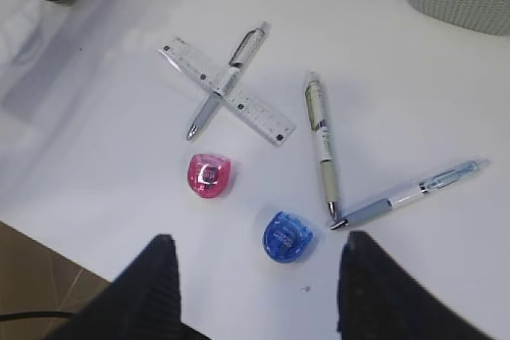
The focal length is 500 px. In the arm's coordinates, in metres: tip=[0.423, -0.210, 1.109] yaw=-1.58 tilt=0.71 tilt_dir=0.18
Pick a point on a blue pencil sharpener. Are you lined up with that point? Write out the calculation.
Blue pencil sharpener: at (287, 237)
Going straight down, the gripper lands at: (308, 271)
Error right in the image ≈ -0.017 m
Error up in the image ≈ 0.029 m
Image right, in the arm's axes = (cos(yaw), sin(yaw)) = (cos(-1.58), sin(-1.58)) = (-0.009, -1.000)
Image up, in the arm's axes = (-sin(yaw), cos(yaw)) = (1.000, -0.009)
Move = error right × image right + error up × image up = -0.017 × (-0.009, -1.000) + 0.029 × (1.000, -0.009) = (0.029, 0.017) m
Target = tip + move = (0.423, -0.210) + (0.029, 0.017) = (0.452, -0.193) m
Distance to move = √(0.029² + 0.017²) = 0.034 m
Lined up (within 0.02 m)? 0.034 ≥ 0.02, so no
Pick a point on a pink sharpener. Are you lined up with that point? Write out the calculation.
Pink sharpener: at (208, 176)
Going straight down, the gripper lands at: (308, 271)
Error right in the image ≈ -0.089 m
Error up in the image ≈ 0.086 m
Image right, in the arm's axes = (cos(yaw), sin(yaw)) = (cos(-1.58), sin(-1.58)) = (-0.009, -1.000)
Image up, in the arm's axes = (-sin(yaw), cos(yaw)) = (1.000, -0.009)
Move = error right × image right + error up × image up = -0.089 × (-0.009, -1.000) + 0.086 × (1.000, -0.009) = (0.087, 0.088) m
Target = tip + move = (0.423, -0.210) + (0.087, 0.088) = (0.510, -0.122) m
Distance to move = √(0.087² + 0.088²) = 0.124 m
Lined up (within 0.02 m)? 0.124 ≥ 0.02, so no
